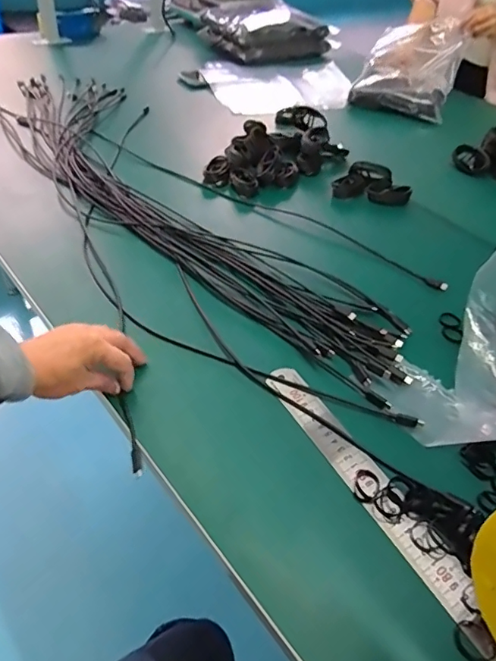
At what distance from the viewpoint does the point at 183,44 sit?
1463 mm

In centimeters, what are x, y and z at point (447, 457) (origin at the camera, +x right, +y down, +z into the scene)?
(18.7, 11.9, 45.9)

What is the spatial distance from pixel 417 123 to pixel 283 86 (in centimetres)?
41.9

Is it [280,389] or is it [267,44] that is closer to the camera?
[280,389]

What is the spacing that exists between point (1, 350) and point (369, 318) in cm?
39.5

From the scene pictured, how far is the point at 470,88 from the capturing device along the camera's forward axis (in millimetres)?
1351

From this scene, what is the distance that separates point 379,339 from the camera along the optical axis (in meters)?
0.57

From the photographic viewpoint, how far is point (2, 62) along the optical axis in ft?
4.33

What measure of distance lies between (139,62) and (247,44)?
0.29 meters

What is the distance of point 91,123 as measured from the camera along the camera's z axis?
0.96 metres

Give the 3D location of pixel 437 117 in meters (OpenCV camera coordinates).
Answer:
(0.438, -0.492, 1.131)

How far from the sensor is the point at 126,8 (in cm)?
242.1

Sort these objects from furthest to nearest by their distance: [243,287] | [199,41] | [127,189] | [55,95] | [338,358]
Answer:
[199,41]
[55,95]
[127,189]
[243,287]
[338,358]

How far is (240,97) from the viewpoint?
46.50 inches

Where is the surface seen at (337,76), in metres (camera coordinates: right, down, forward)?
(0.253, -0.717, 1.384)

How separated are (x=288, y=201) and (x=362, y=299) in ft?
0.91

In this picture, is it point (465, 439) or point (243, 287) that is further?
point (243, 287)

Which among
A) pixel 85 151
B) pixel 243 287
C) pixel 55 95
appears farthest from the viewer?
pixel 55 95

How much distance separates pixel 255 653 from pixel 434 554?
71.1 centimetres

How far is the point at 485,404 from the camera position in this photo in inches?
20.11

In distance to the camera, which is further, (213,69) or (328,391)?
(213,69)

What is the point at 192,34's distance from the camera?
4.992 ft

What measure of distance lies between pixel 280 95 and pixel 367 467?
1152 millimetres
